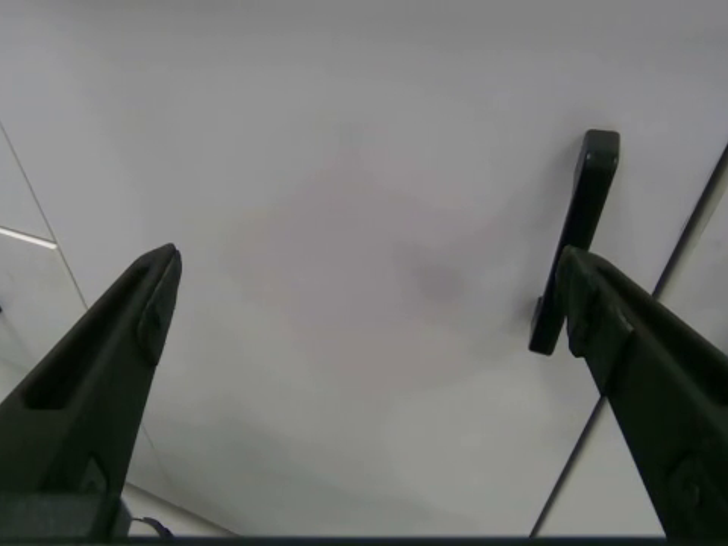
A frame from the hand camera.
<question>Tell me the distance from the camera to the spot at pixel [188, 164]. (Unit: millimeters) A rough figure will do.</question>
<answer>272 mm</answer>
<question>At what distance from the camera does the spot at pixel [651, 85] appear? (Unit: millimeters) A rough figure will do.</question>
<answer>167 mm</answer>
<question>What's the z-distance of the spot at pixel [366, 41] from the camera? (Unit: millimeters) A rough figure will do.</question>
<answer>196 mm</answer>
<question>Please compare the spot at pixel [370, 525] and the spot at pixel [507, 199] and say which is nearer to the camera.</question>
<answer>the spot at pixel [507, 199]</answer>
